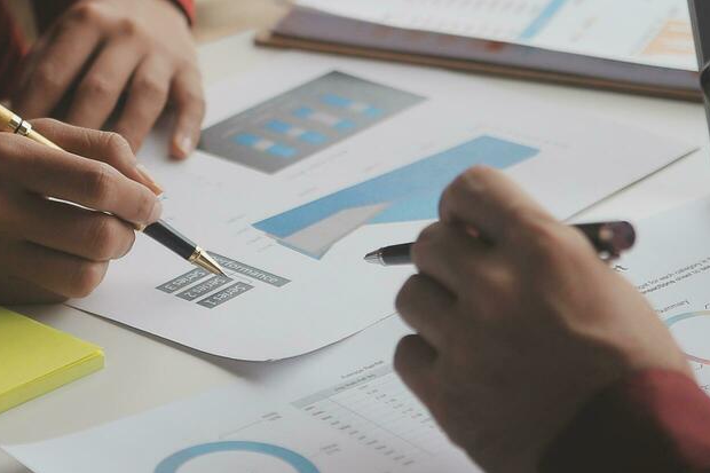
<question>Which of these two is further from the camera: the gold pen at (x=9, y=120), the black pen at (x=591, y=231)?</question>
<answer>Measured from the camera, the farther of the gold pen at (x=9, y=120) and the black pen at (x=591, y=231) is the gold pen.</answer>
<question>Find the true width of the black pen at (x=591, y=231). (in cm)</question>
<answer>A gripper closing on the black pen at (x=591, y=231) needs an opening of about 1.0 centimetres.</answer>
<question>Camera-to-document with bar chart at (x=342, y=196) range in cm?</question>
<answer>The document with bar chart at (x=342, y=196) sits 90.0 centimetres from the camera.</answer>
